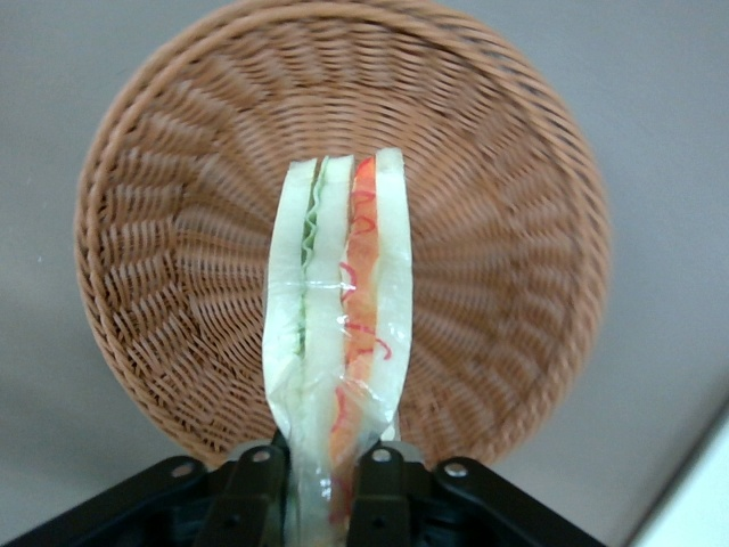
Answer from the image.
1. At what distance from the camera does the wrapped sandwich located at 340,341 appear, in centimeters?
13.3 cm.
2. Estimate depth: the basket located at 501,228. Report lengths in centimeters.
27.2 cm.
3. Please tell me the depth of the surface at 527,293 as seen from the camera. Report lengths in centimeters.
27.0 cm.
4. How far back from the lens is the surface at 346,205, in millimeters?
148 mm.
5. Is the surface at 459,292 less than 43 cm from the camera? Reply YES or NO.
YES.
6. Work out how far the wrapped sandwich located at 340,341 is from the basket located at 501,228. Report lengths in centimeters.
17.3 cm.
